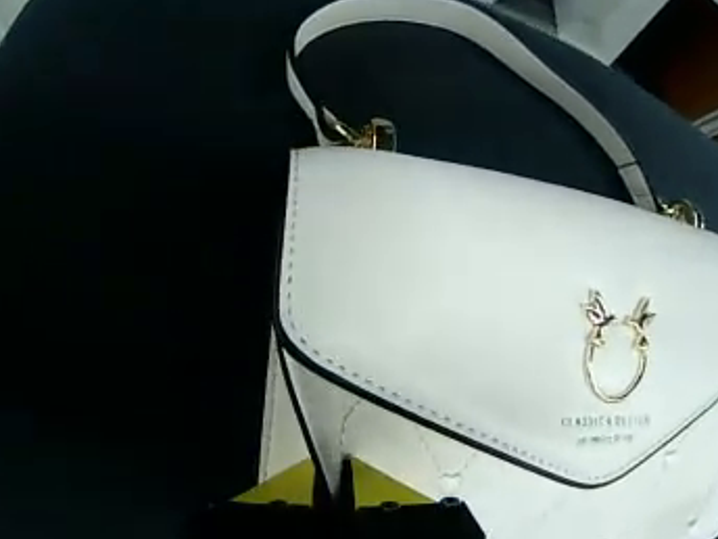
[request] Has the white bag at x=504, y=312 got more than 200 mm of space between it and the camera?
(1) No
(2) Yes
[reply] (1) No
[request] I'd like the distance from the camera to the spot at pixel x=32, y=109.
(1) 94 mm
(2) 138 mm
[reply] (2) 138 mm
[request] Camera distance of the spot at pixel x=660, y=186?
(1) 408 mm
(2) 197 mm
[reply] (2) 197 mm
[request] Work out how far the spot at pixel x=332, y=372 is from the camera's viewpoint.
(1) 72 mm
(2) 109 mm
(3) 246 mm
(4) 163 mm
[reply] (2) 109 mm
